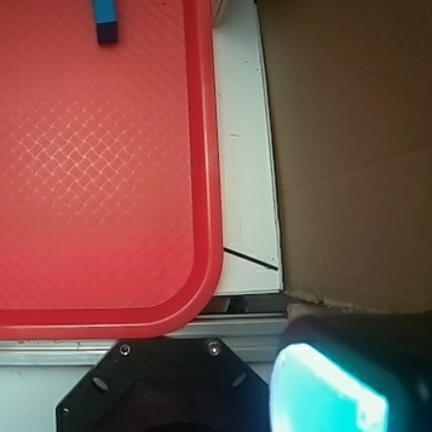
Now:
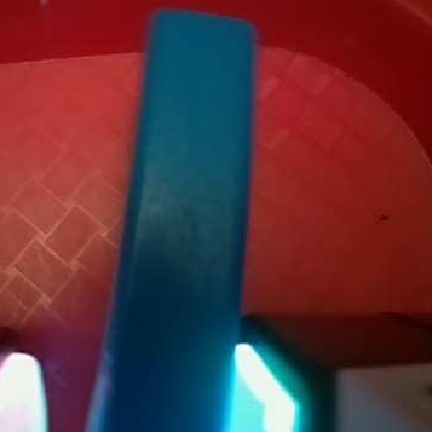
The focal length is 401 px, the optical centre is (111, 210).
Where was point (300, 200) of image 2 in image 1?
out of view
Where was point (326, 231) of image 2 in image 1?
[146, 5]
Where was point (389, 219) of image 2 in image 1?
[165, 4]
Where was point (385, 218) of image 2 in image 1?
[164, 4]
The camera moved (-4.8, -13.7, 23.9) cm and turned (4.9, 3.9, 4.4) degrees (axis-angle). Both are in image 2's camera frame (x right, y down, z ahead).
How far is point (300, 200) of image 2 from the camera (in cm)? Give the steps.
Match in image 1: out of view, so can't triangulate
Depth by eye ≈ 7.8 cm
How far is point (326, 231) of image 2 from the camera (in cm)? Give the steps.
Match in image 1: (146, 5)
Lens distortion: too large to triangulate
Depth by eye ≈ 7.7 cm
